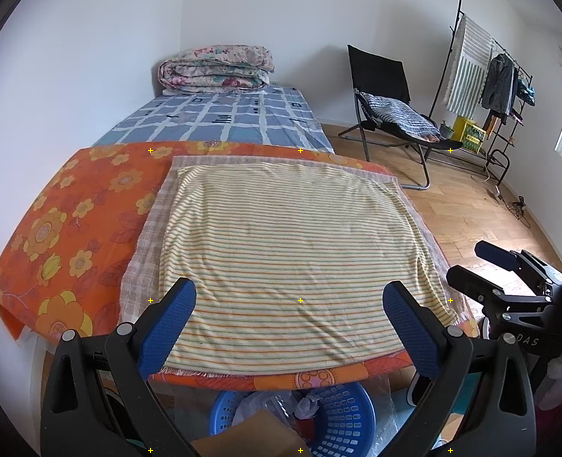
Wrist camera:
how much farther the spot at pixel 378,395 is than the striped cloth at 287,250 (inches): 2.4
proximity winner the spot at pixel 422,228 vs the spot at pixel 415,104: spot at pixel 422,228
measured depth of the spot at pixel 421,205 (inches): 45.4
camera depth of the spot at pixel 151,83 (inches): 41.2
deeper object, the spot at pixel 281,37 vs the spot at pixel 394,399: spot at pixel 281,37
